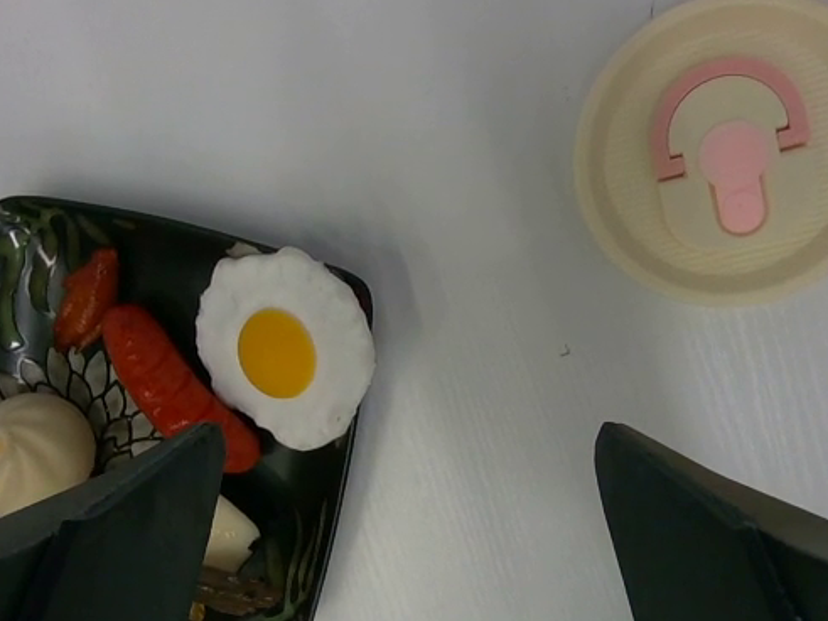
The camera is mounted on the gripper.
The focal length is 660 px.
To be in line with the food @ (285, 345), the fingertips should slide five centimetres to the left.
Along the tool axis, the plate @ (39, 238) sits beyond the tool tip by fifteen centimetres.
As far as I can tell, the food @ (285, 345) is twenty-eight centimetres from the camera.
The lateral shift required before the jaws line up with the plate @ (39, 238) is seventeen centimetres to the left.
